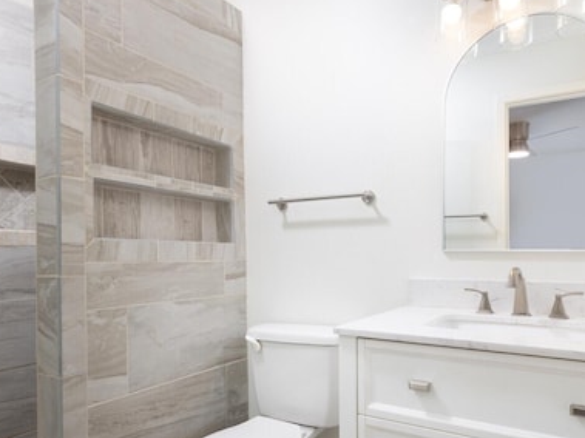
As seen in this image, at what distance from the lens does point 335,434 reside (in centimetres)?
171

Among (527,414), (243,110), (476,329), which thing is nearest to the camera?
(527,414)

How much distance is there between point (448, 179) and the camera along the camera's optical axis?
1.57 m

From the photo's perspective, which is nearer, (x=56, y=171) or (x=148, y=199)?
(x=56, y=171)

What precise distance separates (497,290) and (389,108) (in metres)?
0.82

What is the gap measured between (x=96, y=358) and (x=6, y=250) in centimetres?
102

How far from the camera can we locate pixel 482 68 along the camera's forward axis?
154 cm

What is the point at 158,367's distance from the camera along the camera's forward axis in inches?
64.0

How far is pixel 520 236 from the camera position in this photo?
55.8 inches

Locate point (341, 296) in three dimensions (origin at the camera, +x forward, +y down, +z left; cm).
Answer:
(176, 34, -21)

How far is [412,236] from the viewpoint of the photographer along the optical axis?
163 centimetres

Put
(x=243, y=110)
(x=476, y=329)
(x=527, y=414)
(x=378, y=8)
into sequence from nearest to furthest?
(x=527, y=414), (x=476, y=329), (x=378, y=8), (x=243, y=110)

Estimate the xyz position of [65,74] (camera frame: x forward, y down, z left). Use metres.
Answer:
(1.45, -0.45, 0.71)

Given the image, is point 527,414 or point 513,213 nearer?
point 527,414

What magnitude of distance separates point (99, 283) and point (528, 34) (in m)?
1.71

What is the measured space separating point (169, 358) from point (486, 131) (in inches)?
58.5

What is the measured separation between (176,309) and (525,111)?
4.94 feet

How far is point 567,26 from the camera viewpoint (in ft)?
4.58

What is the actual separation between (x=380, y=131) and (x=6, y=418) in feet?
7.11

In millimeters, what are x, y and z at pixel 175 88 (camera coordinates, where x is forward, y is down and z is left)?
(1824, -523, 471)

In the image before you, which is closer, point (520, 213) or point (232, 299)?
point (520, 213)

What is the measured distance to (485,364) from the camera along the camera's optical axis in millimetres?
976

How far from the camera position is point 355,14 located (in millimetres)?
1835
